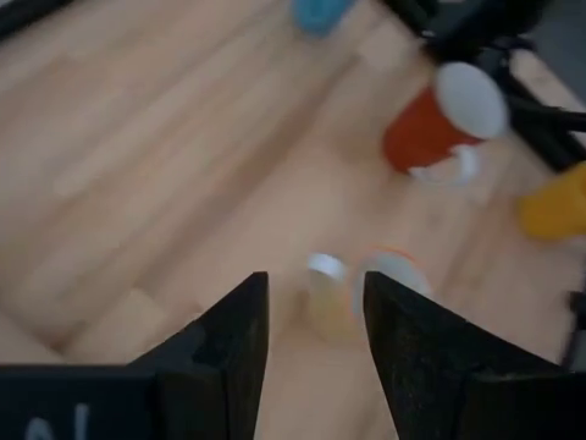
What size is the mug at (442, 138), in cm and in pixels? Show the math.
True span ≈ 13.8 cm
Endpoints: (411, 174), (493, 81)
Span in pixels = √((493 − 411)² + (174 − 81)²) = 124 px
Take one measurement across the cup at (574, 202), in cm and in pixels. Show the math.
True span ≈ 8.6 cm
Endpoints: (569, 170), (579, 234)
Span in pixels = √((579 − 569)² + (234 − 170)²) = 65 px
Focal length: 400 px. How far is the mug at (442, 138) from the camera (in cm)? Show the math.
Depth = focal length × true span ÷ span in pixels = 400 × 13.8 ÷ 124 = 44.5 cm
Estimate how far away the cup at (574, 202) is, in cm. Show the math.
Depth = focal length × true span ÷ span in pixels = 400 × 8.6 ÷ 65 = 52.9 cm
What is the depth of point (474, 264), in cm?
52.3
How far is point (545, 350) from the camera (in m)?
0.527
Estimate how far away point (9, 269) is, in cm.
32.8
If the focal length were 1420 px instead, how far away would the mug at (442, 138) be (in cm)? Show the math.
Depth = focal length × true span ÷ span in pixels = 1420 × 13.8 ÷ 124 = 158.0 cm
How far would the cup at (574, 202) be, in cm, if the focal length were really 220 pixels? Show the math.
Depth = focal length × true span ÷ span in pixels = 220 × 8.6 ÷ 65 = 29.1 cm
